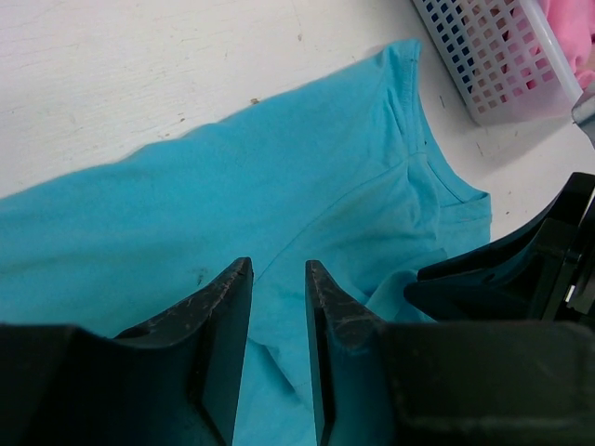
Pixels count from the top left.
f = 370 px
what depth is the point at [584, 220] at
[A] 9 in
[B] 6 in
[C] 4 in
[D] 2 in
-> B
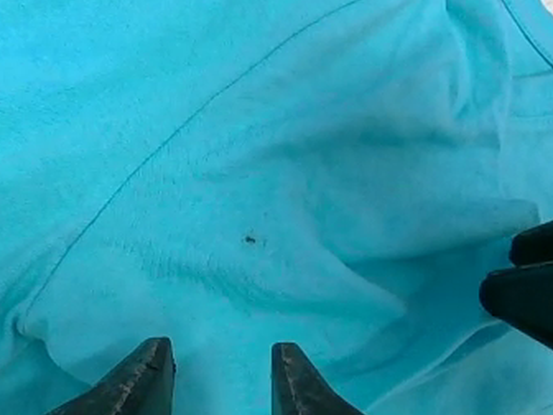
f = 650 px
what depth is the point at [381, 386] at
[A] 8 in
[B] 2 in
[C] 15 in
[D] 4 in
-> A
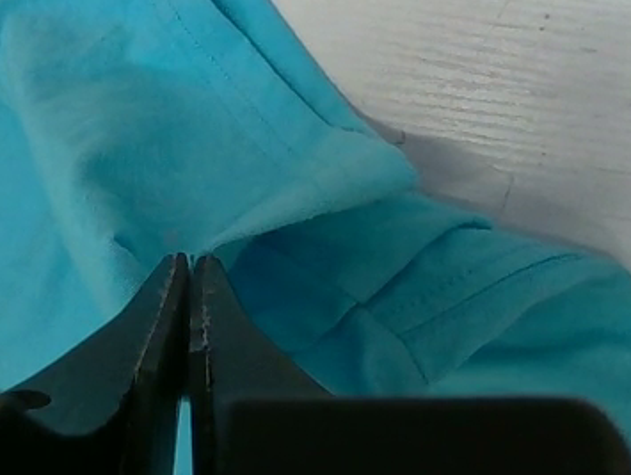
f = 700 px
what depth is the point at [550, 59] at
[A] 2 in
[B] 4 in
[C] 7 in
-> C
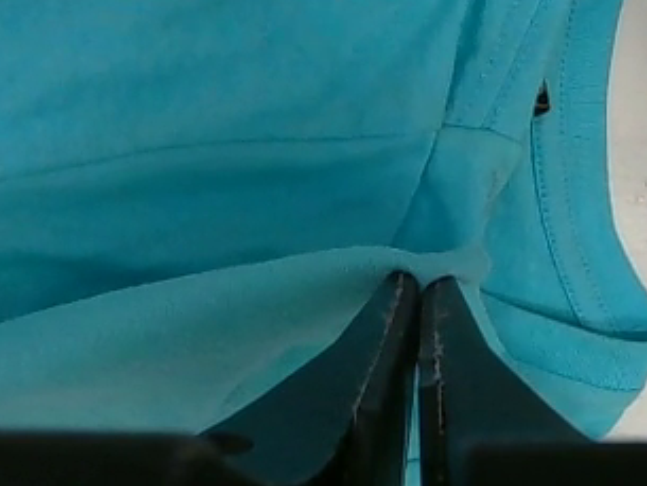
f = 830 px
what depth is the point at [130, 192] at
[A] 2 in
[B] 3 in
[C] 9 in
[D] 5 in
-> C
